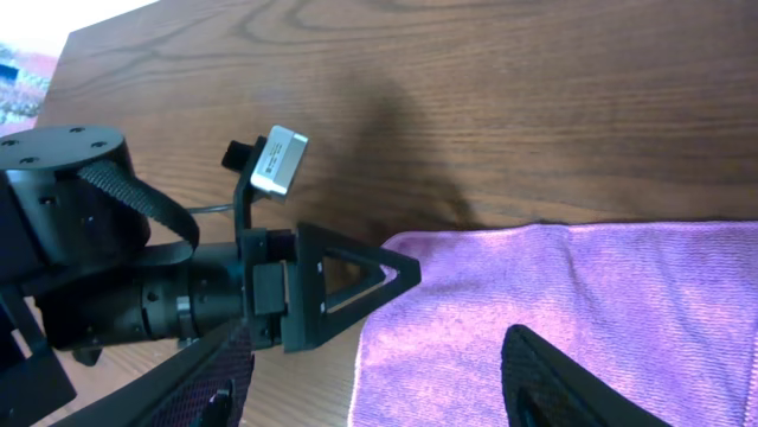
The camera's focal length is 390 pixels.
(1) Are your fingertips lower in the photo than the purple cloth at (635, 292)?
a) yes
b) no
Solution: a
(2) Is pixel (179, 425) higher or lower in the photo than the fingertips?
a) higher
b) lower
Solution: b
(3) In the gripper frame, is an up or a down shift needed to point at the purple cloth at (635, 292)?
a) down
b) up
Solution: a
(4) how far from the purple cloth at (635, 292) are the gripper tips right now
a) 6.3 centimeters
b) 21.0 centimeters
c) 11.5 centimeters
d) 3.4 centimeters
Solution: b
